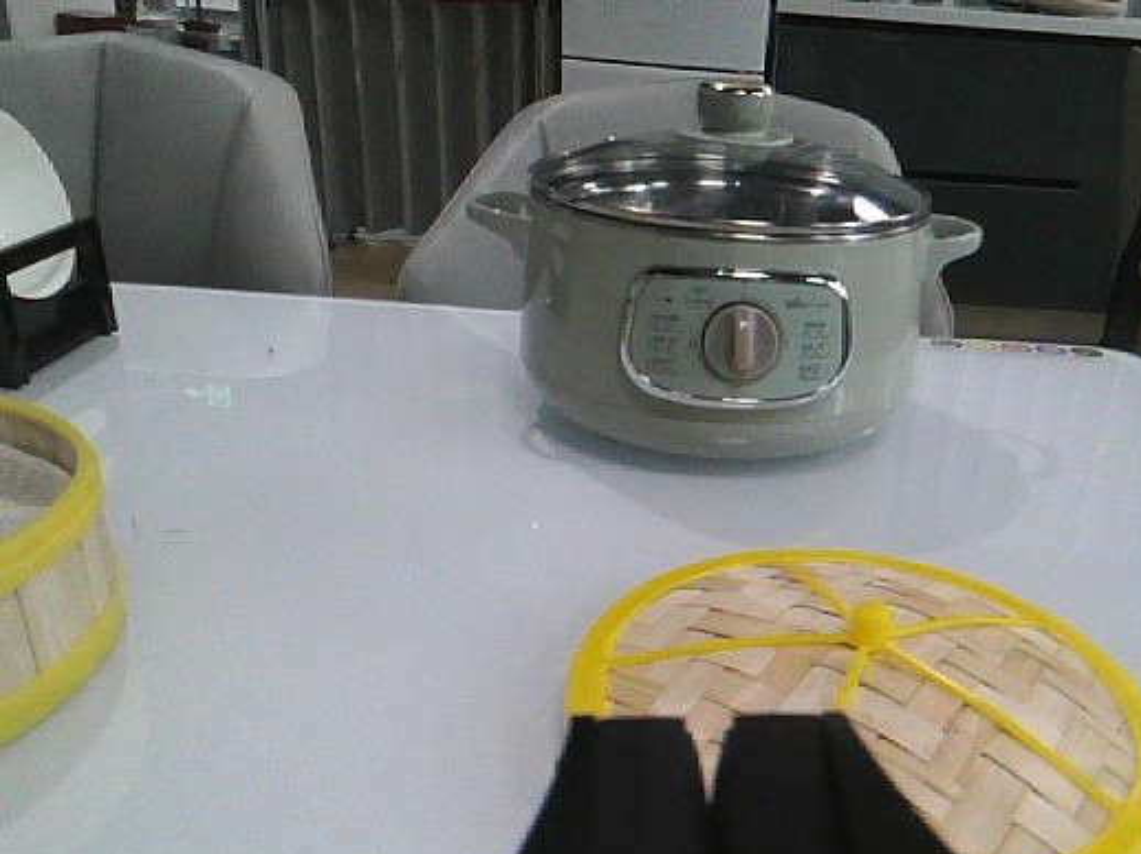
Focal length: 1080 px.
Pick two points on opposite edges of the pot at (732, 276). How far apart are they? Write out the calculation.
Real size ≈ 26.0 cm
Edges: (531, 377), (924, 194)
Size in the image = √((924 − 531)² + (377 − 194)²) = 434 px
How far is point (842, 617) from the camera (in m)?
0.422
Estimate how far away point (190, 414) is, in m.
0.653
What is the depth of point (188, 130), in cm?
96.6
